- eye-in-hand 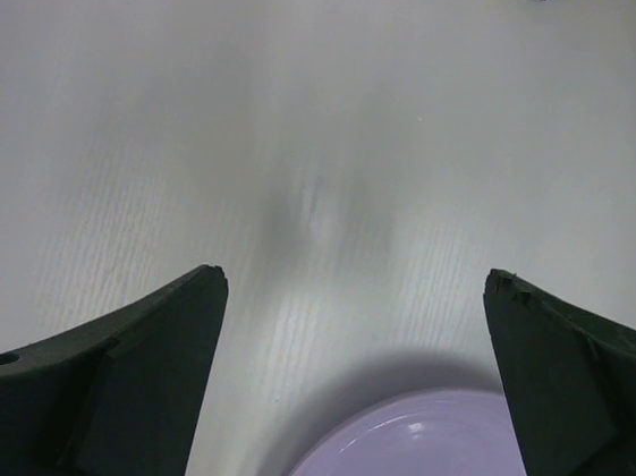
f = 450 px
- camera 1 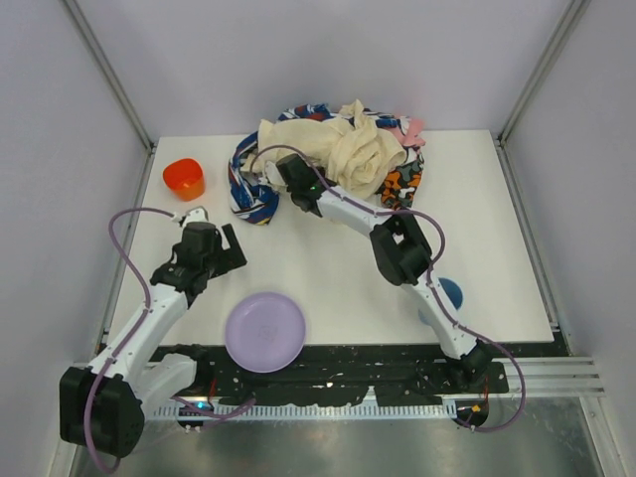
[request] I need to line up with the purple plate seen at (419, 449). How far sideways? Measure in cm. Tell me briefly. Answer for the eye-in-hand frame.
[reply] Approximately 3.5 cm right.
